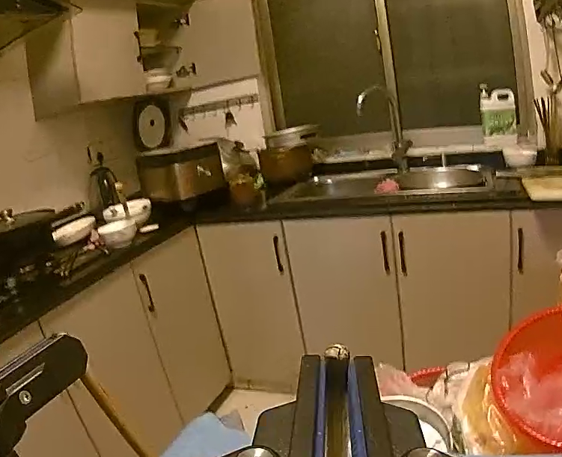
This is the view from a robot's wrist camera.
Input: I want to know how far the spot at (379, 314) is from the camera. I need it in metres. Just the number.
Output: 1.50
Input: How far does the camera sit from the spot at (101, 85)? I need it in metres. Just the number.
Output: 1.55
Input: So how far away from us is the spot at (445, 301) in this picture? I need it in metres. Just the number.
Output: 1.39
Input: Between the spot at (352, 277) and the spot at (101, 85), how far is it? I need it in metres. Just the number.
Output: 1.14
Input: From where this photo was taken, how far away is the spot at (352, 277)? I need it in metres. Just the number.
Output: 1.49
